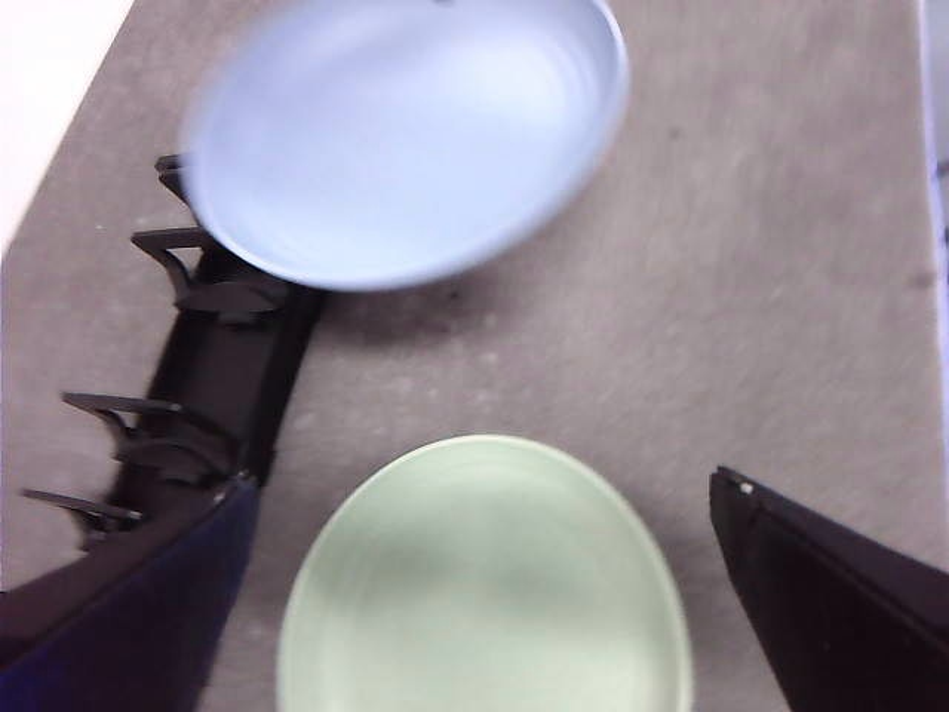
**Measure how far the green plate at <485, 577> is from the gripper's fingertips.**
Approximately 21.9 centimetres.

